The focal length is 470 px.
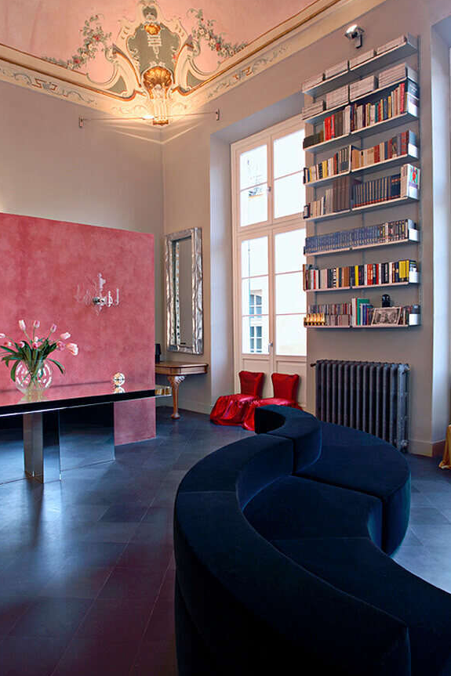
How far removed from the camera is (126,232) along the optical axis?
5.10 metres

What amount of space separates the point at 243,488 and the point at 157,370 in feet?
15.8

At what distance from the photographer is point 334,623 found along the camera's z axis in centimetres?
98

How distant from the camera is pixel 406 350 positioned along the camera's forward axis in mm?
4480

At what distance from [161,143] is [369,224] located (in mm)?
4179

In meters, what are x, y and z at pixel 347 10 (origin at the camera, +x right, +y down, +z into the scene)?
(1.25, -3.38, 4.84)

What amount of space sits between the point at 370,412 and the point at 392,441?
33cm

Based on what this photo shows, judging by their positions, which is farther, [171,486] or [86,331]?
[86,331]

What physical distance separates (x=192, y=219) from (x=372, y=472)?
5296 mm

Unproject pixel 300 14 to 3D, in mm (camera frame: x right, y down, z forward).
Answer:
(830, -3572, 5172)

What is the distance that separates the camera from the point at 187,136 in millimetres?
7017

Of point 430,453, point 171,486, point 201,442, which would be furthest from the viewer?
point 201,442

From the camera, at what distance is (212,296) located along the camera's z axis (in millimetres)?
6690

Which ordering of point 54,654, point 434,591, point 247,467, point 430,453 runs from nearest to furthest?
point 434,591, point 54,654, point 247,467, point 430,453

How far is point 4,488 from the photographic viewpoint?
3.59 m

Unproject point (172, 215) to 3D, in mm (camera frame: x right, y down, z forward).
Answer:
(-829, -1928, 7378)

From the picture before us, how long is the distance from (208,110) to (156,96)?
801 mm

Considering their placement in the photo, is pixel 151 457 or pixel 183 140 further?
pixel 183 140

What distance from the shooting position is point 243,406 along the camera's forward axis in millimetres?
6030

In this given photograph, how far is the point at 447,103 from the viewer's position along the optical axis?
4403 mm

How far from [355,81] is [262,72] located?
1647 mm

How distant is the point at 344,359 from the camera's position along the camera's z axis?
5.02 metres

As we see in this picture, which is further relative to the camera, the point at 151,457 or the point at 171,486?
the point at 151,457
